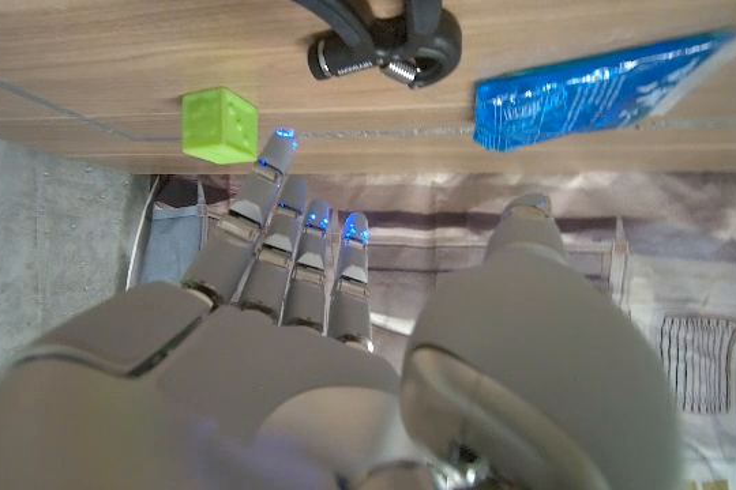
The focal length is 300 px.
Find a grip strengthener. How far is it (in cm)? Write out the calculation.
Pixel: (382, 51)
Opposite edges: (311, 44), (461, 44)
Size in the image = 461 - 311 = 150 px
True size ≈ 9.8 cm
Depth = focal length · true size / size in the image = 300 · 9.8 / 150 = 19.6 cm
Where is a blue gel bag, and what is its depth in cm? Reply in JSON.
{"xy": [601, 85], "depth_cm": 23.9}
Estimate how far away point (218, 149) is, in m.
0.303
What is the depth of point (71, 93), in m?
0.310
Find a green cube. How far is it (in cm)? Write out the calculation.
Pixel: (221, 124)
Opposite edges: (181, 125), (256, 125)
Size in the image = 256 - 181 = 75 px
True size ≈ 7.4 cm
Depth = focal length · true size / size in the image = 300 · 7.4 / 75 = 29.6 cm
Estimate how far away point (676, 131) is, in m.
0.374
